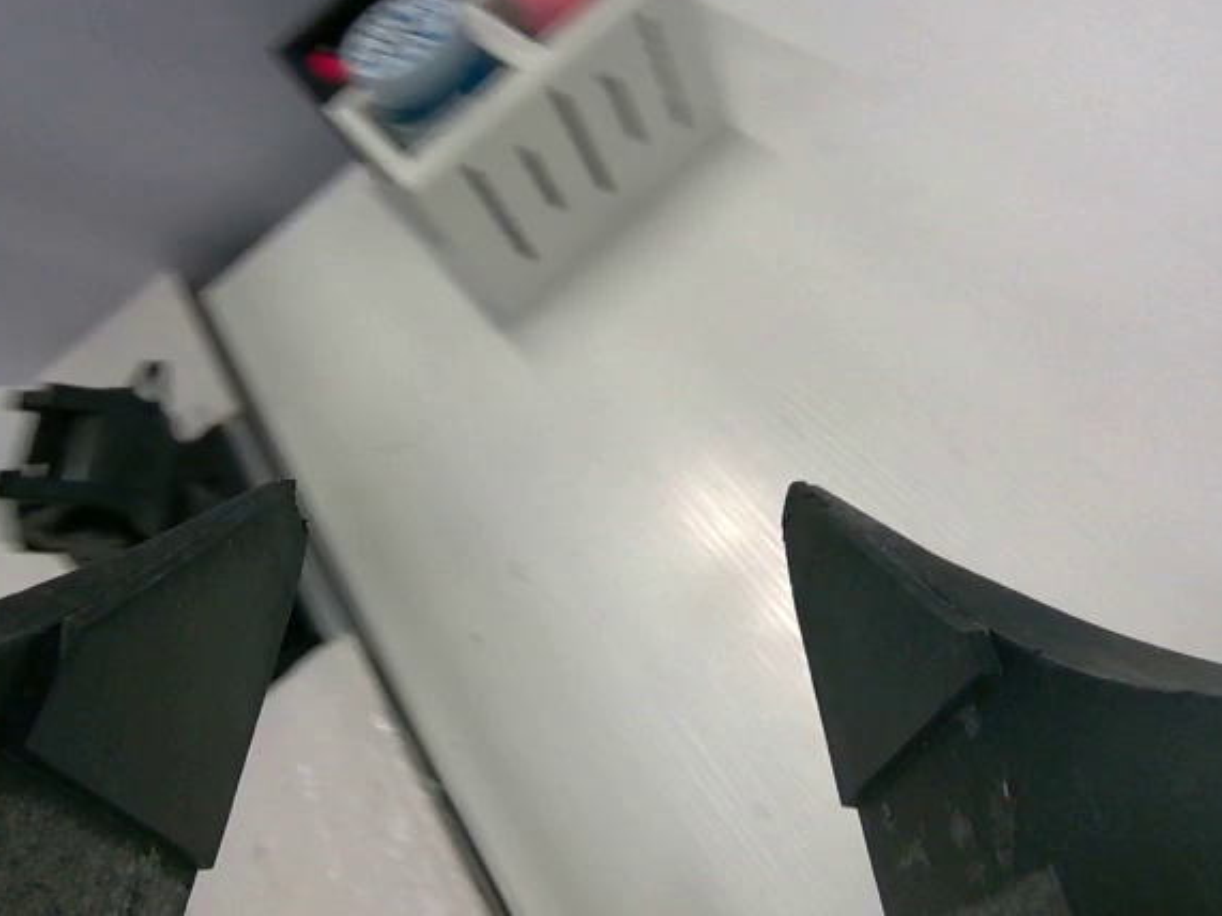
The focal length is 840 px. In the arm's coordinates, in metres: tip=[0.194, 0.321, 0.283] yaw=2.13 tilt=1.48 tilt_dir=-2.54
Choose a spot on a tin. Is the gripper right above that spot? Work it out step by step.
Tin: at (403, 39)
Going straight down, the gripper lands at: (807, 768)
Offset right in the image ≈ -0.124 m
Offset up in the image ≈ 0.326 m
Image right, in the arm's axes = (cos(yaw), sin(yaw)) = (cos(2.13), sin(2.13)) = (-0.531, 0.848)
Image up, in the arm's axes = (-sin(yaw), cos(yaw)) = (-0.848, -0.531)
Move = offset right · image right + offset up · image up = -0.124 · (-0.531, 0.848) + 0.326 · (-0.848, -0.531) = (-0.211, -0.278) m
Goal = tip + move = (0.194, 0.321) + (-0.211, -0.278) = (-0.017, 0.043) m
Distance to move = √((-0.211)² + (-0.278)²) = 0.349 m
Lined up (within 0.02 m)? 0.349 ≥ 0.02, so no
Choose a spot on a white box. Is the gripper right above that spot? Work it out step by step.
White box: at (578, 144)
Going straight down, the gripper lands at: (807, 768)
Offset right in the image ≈ -0.063 m
Offset up in the image ≈ 0.313 m
Image right, in the arm's axes = (cos(yaw), sin(yaw)) = (cos(2.13), sin(2.13)) = (-0.531, 0.848)
Image up, in the arm's axes = (-sin(yaw), cos(yaw)) = (-0.848, -0.531)
Move = offset right · image right + offset up · image up = -0.063 · (-0.531, 0.848) + 0.313 · (-0.848, -0.531) = (-0.232, -0.220) m
Goal = tip + move = (0.194, 0.321) + (-0.232, -0.220) = (-0.038, 0.101) m
Distance to move = √((-0.232)² + (-0.220)²) = 0.320 m
Lined up (within 0.02 m)? 0.320 ≥ 0.02, so no
